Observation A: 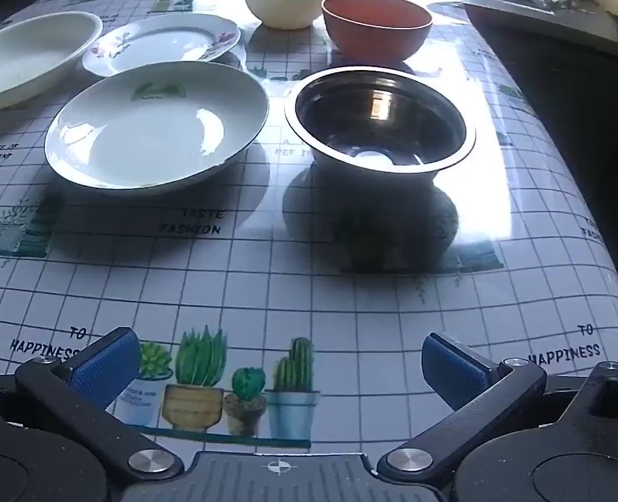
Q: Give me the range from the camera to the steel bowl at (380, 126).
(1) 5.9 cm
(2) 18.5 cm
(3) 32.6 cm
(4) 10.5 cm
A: 3
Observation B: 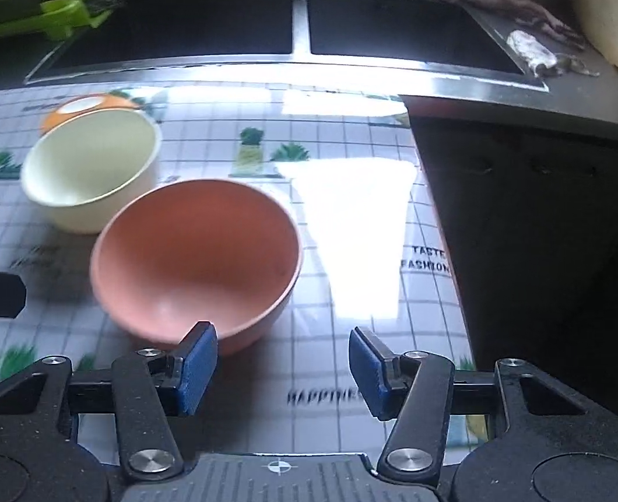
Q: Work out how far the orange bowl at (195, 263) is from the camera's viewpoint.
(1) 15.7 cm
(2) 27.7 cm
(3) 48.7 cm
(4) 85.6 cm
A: 2
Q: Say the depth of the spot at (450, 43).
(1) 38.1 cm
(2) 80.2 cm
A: 2
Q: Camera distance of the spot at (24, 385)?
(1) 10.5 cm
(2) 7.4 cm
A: 2
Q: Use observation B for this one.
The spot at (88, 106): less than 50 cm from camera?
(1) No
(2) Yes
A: 2
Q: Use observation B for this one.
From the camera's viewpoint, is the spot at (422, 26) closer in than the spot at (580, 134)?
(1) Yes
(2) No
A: 2
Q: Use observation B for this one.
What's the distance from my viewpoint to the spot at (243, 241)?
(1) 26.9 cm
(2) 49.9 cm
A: 1
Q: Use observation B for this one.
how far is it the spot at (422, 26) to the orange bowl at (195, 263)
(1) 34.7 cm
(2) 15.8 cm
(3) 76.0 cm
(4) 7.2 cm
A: 3
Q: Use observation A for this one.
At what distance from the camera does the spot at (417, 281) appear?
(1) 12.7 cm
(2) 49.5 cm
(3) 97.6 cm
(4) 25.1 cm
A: 4
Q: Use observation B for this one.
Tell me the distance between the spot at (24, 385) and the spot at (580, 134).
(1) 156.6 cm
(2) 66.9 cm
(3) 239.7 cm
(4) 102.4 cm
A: 2
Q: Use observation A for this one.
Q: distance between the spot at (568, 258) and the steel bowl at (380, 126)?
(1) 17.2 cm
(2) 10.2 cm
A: 1
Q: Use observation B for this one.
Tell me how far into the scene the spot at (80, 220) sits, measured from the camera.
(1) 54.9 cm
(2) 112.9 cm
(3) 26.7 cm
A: 3
